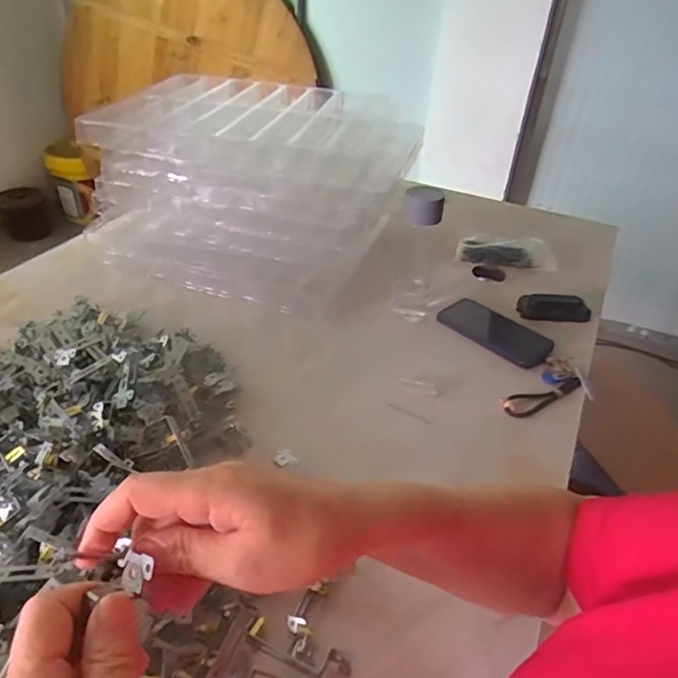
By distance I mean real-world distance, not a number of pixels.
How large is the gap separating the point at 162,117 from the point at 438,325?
58.4 centimetres

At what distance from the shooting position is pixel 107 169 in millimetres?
838

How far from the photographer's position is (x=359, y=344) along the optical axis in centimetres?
79.0

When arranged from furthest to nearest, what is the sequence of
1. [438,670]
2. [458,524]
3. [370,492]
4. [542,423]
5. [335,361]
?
[335,361]
[542,423]
[438,670]
[458,524]
[370,492]

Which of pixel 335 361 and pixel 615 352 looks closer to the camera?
pixel 335 361

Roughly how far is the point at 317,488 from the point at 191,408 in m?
0.349

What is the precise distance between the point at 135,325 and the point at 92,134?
0.282 m

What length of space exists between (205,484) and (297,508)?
0.164 feet

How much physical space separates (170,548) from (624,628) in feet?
0.771

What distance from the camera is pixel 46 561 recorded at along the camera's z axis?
44.9 centimetres

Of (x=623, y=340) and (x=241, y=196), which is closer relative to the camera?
(x=241, y=196)

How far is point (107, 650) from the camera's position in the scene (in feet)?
0.815

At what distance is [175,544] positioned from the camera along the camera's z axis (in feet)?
0.944

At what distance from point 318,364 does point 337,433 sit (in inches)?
4.24

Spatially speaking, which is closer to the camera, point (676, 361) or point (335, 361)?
point (335, 361)

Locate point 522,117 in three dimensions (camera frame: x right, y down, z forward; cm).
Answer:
(66.9, -80.6, 197.5)

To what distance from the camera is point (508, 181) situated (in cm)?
238.3

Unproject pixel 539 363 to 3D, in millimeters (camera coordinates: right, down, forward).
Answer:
(285, 35, 771)

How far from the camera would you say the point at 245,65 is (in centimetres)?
226.2

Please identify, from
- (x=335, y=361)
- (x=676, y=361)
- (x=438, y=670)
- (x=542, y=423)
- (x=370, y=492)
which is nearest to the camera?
(x=370, y=492)

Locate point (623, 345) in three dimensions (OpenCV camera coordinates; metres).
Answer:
(1.179, 0.028, 2.248)

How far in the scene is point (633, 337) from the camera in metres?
2.272

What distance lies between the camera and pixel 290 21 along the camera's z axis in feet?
6.750
